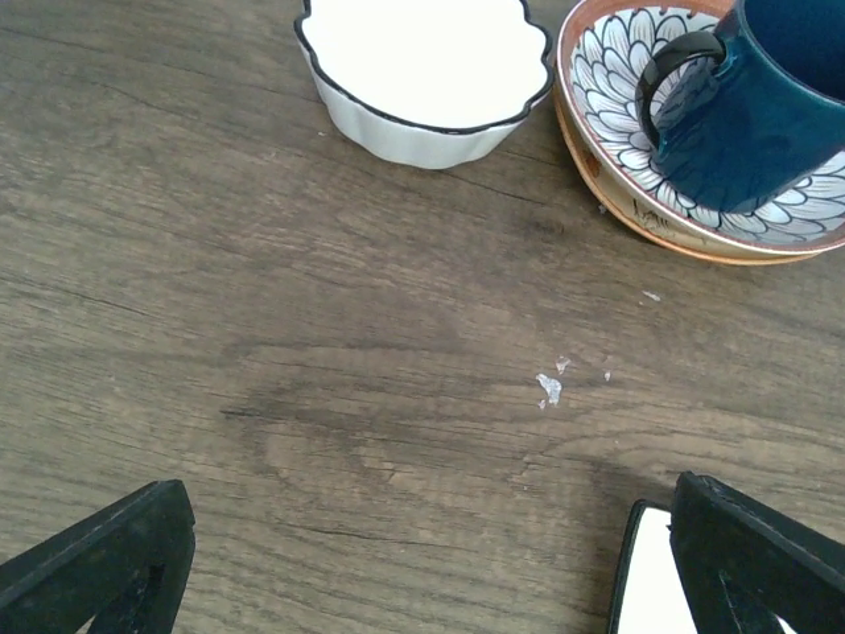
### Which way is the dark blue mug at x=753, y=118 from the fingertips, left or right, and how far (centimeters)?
Around 15.1 cm to the right.

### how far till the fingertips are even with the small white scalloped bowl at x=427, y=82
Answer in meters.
The small white scalloped bowl at x=427, y=82: 0.275 m.

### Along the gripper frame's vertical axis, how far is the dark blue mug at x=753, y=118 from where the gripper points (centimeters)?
In gripper coordinates, the vertical correction needed to align with the dark blue mug at x=753, y=118 is 5.7 cm up.

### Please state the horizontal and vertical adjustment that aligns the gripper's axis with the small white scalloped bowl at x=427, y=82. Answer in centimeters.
It's 0.1 cm to the left and 7.1 cm up.

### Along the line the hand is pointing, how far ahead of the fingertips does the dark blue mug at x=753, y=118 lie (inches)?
It's 7.3 in.

